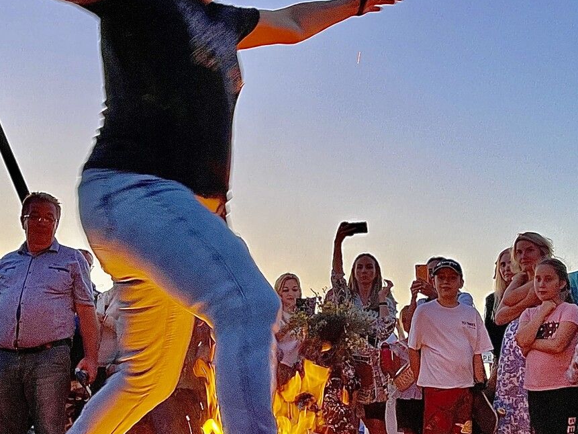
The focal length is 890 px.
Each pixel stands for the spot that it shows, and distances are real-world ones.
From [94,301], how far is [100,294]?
2.00 m

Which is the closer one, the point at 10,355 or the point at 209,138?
the point at 209,138

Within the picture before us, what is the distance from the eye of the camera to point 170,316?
2824 mm

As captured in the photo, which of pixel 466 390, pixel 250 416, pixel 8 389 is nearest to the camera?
pixel 250 416

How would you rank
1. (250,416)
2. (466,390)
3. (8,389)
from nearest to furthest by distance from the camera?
(250,416) → (8,389) → (466,390)

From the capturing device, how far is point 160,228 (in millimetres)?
2339

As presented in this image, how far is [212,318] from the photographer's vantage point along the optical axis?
7.59 ft

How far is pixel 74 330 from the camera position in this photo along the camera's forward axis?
19.2ft

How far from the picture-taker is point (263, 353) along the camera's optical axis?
2.27 metres

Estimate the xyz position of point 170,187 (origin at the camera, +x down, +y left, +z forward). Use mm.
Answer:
(-79, 326, 2422)

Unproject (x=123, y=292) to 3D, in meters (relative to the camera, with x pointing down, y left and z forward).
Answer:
(0.24, 0.54, 2.83)

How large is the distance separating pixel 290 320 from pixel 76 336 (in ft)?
5.88

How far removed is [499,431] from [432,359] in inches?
30.8

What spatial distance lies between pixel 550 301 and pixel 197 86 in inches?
190

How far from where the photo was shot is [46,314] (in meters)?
5.72

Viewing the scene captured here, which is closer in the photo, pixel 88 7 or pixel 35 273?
pixel 88 7

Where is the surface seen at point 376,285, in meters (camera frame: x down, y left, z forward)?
(0.64, -0.80, 8.17)

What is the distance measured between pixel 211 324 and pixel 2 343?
379cm

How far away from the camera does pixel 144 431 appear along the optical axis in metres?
7.05

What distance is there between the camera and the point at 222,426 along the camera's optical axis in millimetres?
2274

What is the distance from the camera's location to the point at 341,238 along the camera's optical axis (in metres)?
7.80

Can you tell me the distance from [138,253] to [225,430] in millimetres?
531

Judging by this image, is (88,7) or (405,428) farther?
(405,428)
